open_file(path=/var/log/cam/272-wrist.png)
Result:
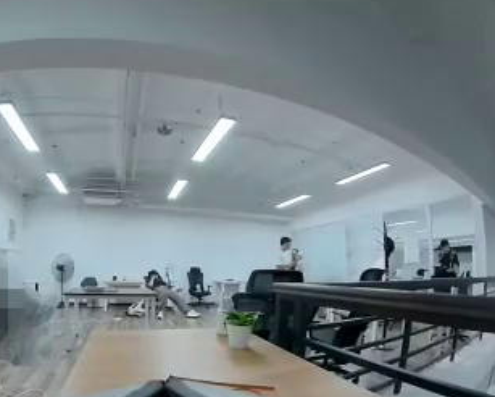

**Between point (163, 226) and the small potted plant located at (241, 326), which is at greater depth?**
point (163, 226)

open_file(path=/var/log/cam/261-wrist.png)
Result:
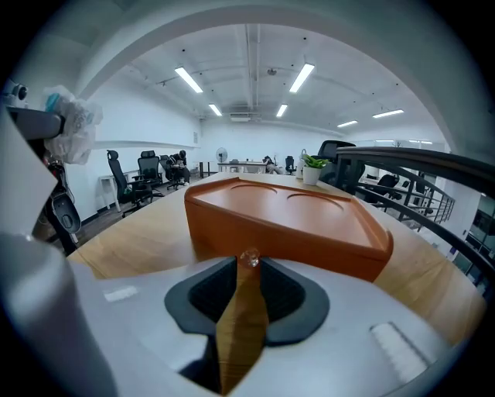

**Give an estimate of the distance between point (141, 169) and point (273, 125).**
5.75 m

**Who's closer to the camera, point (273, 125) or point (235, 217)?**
point (235, 217)

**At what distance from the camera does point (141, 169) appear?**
2.10 m

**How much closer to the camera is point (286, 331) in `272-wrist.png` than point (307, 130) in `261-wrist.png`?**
4.06 m

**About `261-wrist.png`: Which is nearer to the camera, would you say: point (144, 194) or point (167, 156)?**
point (144, 194)

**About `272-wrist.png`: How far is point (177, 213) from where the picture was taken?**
6.16 m

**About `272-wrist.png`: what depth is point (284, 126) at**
4.74 m

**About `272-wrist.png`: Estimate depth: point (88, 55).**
1.07 m

